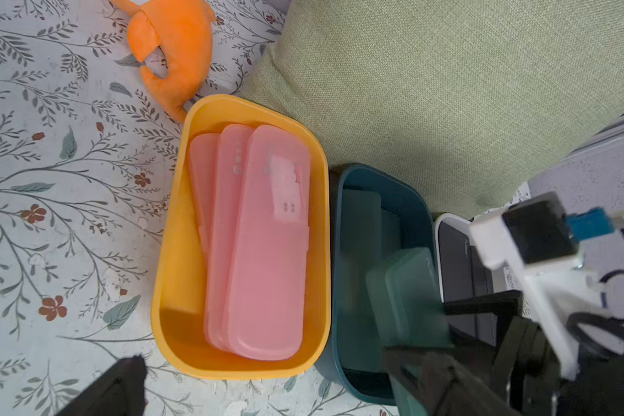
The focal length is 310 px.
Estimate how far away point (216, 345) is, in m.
0.26
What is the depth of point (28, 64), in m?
0.29
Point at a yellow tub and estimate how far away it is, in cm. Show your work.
Pixel: (178, 300)
Endpoints: (233, 379), (267, 109)
Size in the image = sqrt((267 - 233)**2 + (379 - 109)**2) = 272 px
Real size ~ 24.4 cm
Distance = focal length * real size / size in the image = 310 * 24.4 / 272 = 27.8 cm
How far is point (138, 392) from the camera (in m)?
0.09
